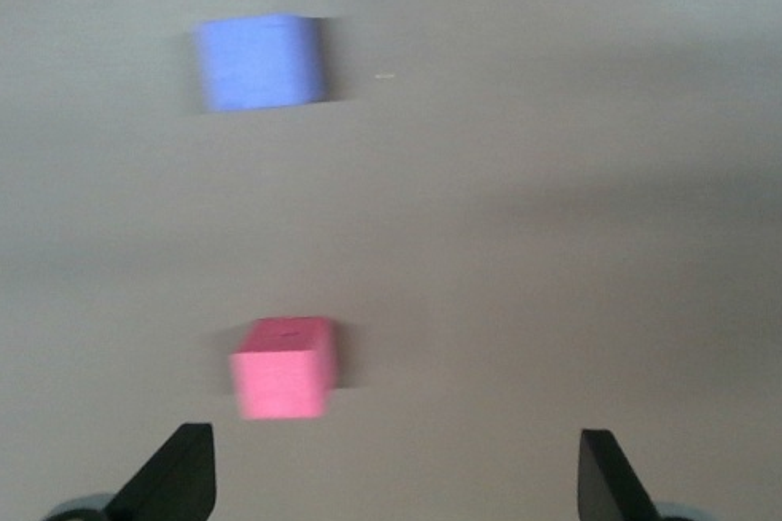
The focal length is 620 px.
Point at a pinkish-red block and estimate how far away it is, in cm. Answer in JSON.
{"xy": [284, 362], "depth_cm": 47.4}
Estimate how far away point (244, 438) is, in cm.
56.6
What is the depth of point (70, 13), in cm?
45.5
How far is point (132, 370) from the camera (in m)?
0.546
